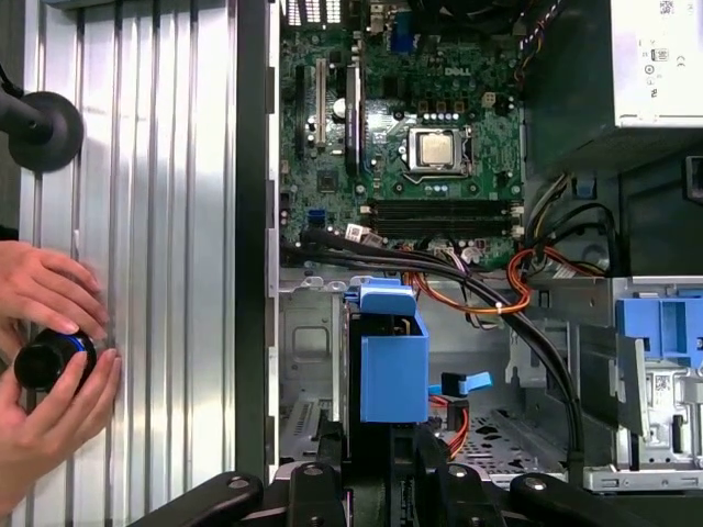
**Question:** Which is farther from the spot the photo was taken from, the surface at (270, 279) or the surface at (136, 400)?
**Answer:** the surface at (136, 400)

**Question:** What's the range from the camera to the surface at (327, 367)? In cm, please.
**Answer:** about 44.0 centimetres

**Question:** Looking at this photo, is the surface at (345, 33) or the surface at (465, 276) farther from where the picture was taken?
**Answer:** the surface at (345, 33)

**Question:** Which is further into the scene, the surface at (356, 401) or the surface at (477, 419)?
**Answer:** the surface at (477, 419)

**Question:** In the actual world, the surface at (477, 419) is how far from the surface at (356, 401)? In cm, please.
**Answer:** about 33.3 centimetres

